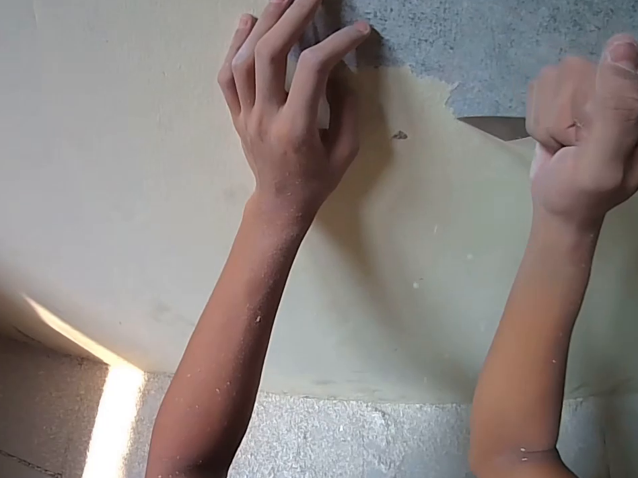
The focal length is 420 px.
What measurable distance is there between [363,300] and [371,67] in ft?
1.02

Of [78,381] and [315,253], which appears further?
[78,381]

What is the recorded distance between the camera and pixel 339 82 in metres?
0.27

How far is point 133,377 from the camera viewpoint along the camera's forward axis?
2.632 ft

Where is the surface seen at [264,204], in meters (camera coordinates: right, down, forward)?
(-0.043, -0.028, 0.328)

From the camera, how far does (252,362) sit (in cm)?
33.3

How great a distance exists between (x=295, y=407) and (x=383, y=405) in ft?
0.60

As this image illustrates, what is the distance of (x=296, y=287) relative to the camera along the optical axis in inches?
19.89

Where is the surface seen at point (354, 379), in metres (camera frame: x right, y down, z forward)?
(0.064, 0.259, 0.733)

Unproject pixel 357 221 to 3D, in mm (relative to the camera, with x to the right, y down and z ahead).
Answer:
(38, -17, 410)

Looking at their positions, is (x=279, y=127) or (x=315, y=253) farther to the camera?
(x=315, y=253)

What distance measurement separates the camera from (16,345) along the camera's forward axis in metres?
0.82

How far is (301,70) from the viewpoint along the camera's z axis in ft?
0.79

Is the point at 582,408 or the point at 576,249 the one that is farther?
the point at 582,408

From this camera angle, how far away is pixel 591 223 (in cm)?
19.4

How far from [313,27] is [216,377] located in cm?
27.7

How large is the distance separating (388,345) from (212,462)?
366 mm

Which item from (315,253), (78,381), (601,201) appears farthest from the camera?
(78,381)

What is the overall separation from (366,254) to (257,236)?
15.7cm

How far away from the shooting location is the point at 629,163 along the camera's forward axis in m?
0.15

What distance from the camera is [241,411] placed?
331 millimetres

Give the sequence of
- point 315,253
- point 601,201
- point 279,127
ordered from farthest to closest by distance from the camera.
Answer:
point 315,253 → point 279,127 → point 601,201

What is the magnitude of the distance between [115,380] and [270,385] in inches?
13.70
